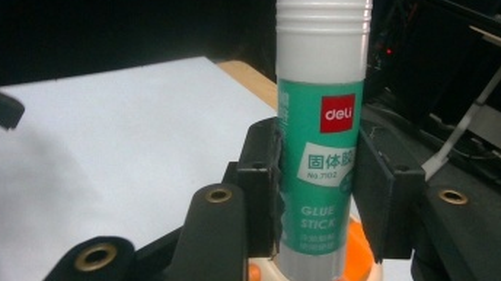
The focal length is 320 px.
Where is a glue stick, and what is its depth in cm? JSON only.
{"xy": [322, 3], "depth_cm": 7.5}
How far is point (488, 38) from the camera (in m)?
1.035
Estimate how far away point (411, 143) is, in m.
1.800
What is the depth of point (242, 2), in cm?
126.9
